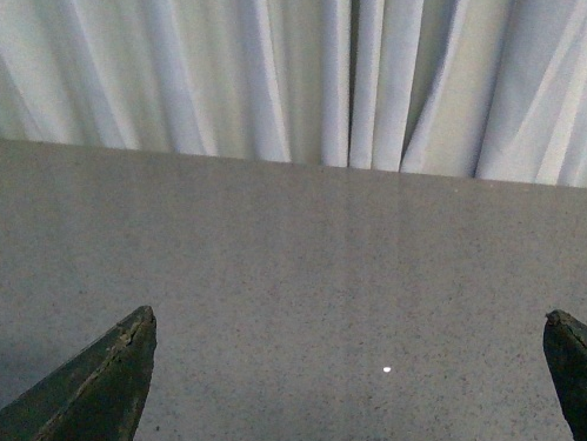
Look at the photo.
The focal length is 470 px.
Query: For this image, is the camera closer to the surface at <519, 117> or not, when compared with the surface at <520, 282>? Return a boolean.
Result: False
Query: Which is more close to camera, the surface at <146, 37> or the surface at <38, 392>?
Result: The surface at <38, 392>, by the look of it.
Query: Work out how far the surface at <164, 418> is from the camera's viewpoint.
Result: Looks like 349 mm.
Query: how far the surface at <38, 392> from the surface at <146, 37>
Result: It's about 681 mm.
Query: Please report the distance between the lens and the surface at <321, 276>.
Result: Roughly 477 mm.
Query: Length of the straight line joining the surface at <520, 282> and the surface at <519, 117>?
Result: About 216 mm apart.
